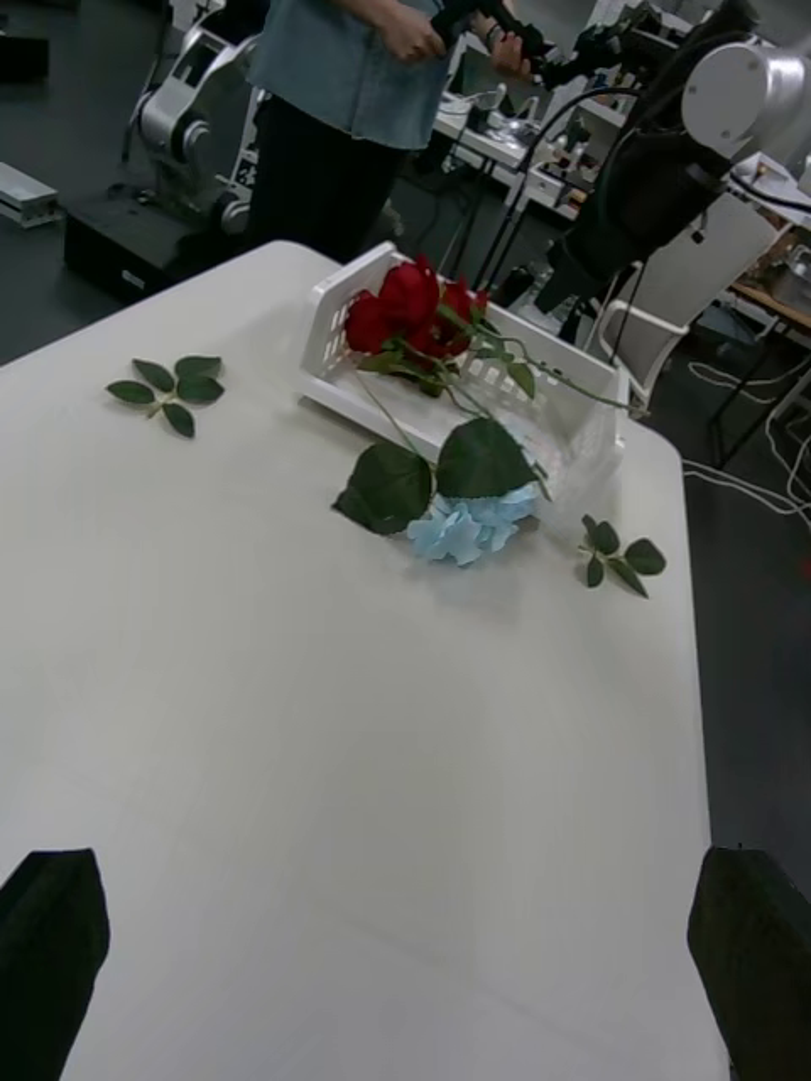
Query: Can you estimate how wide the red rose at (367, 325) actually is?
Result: 5.4 cm
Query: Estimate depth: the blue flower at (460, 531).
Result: 61.4 cm
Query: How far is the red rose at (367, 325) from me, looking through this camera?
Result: 79.0 cm
